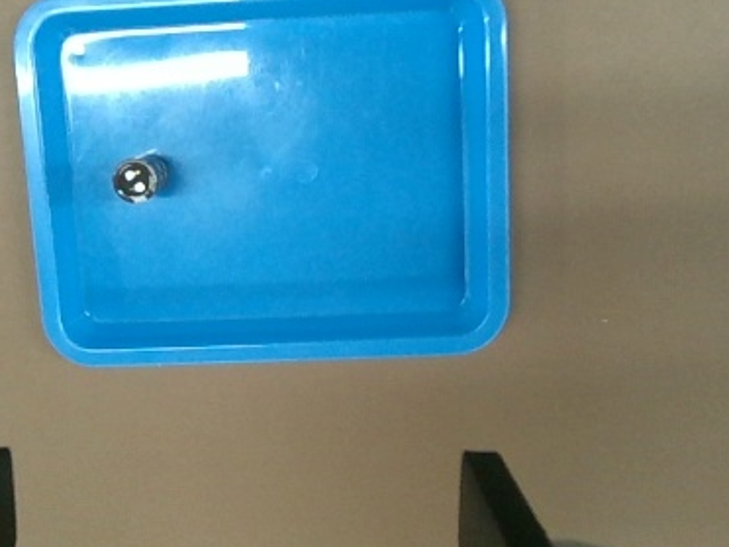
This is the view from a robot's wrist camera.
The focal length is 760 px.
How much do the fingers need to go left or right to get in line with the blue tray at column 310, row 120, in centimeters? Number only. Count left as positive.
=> -2.8
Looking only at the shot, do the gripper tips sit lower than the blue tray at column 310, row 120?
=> yes
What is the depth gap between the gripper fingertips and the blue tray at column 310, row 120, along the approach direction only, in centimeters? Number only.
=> 39.0
